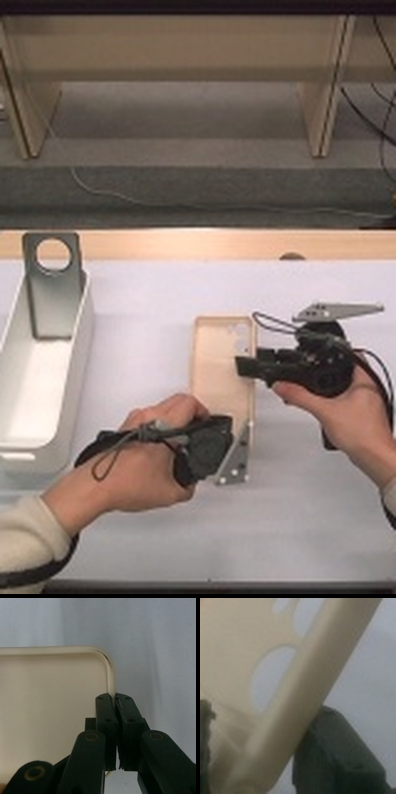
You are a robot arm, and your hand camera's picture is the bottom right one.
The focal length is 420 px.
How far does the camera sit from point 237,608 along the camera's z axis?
0.170m

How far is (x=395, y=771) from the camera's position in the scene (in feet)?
0.666

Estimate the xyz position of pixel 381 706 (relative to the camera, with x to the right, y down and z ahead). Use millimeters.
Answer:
(41, 6, 228)

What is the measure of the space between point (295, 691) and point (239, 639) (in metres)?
0.079

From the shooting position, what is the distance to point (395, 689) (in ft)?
0.765

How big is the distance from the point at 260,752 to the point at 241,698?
5.8cm

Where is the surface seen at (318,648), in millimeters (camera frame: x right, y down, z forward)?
(4, -10, 91)

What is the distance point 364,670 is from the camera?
0.246m

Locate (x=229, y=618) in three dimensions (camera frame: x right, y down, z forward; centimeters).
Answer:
(-2.8, -3.2, 17.1)

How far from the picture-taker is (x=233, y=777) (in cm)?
9.2

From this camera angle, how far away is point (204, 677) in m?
0.166

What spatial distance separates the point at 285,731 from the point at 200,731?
19mm

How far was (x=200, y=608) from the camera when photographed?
0.183 meters

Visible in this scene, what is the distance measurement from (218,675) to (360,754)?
9.2 centimetres

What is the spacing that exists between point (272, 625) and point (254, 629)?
0.036 feet

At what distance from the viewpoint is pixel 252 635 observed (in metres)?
0.160

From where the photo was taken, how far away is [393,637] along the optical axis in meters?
0.256
